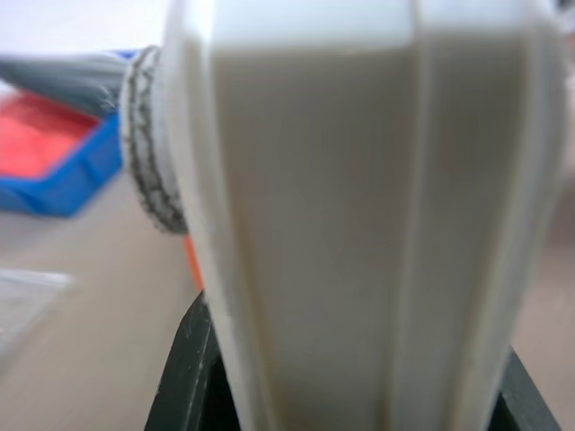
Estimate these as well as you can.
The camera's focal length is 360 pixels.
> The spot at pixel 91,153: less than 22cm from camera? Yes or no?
No
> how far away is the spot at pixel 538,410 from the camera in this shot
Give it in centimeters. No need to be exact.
Approx. 6cm
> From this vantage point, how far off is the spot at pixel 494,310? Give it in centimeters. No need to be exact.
Approx. 6cm
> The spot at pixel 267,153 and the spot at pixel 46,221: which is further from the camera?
The spot at pixel 46,221
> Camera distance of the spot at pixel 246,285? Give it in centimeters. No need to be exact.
Approx. 6cm
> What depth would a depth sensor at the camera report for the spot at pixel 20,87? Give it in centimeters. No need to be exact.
Approx. 49cm
